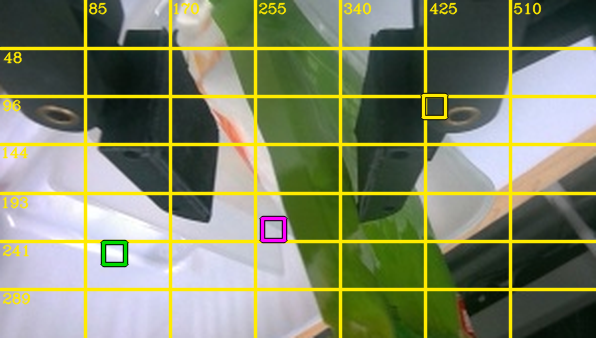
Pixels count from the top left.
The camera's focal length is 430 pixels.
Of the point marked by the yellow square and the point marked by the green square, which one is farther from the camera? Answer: the point marked by the green square
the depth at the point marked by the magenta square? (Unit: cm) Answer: 25.4 cm
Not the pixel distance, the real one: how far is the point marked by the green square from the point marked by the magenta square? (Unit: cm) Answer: 12.1 cm
